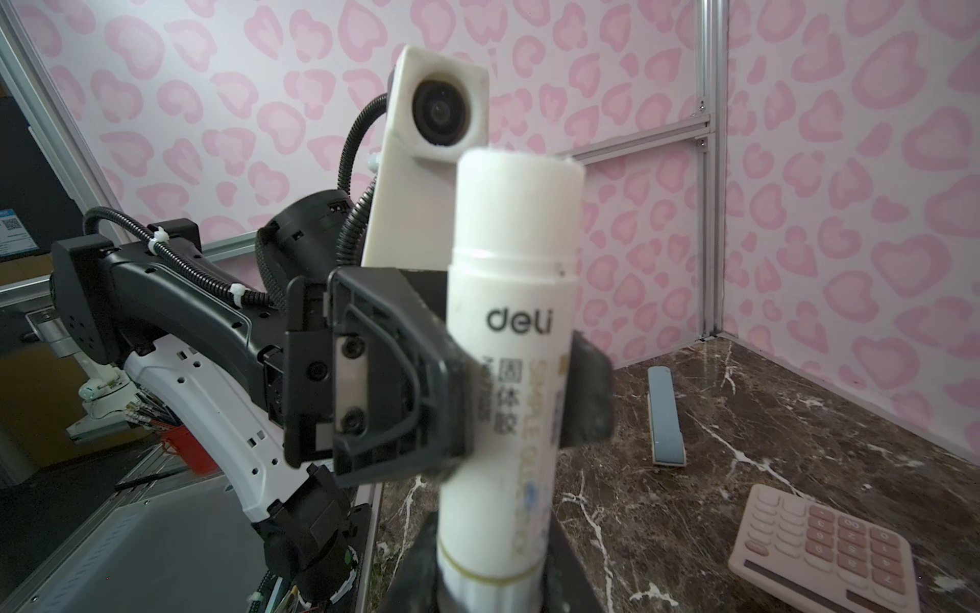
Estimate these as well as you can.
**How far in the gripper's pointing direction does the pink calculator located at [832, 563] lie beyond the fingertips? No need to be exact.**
12 cm

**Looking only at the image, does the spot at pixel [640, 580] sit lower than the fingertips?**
Yep

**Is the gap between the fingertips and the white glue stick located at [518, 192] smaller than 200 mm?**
Yep

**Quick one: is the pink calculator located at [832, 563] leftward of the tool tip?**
Nope

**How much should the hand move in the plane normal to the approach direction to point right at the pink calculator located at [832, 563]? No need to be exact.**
Right by 32 cm; down by 25 cm

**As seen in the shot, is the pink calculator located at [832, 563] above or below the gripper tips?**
Below

